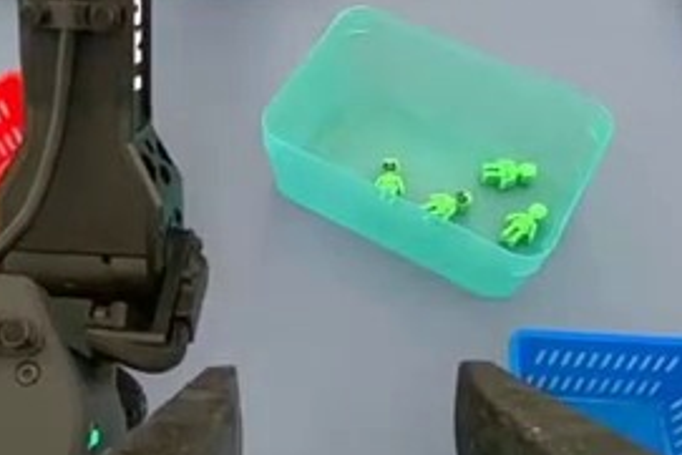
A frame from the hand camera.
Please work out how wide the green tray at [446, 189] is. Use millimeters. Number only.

198

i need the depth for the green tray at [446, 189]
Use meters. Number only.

0.541

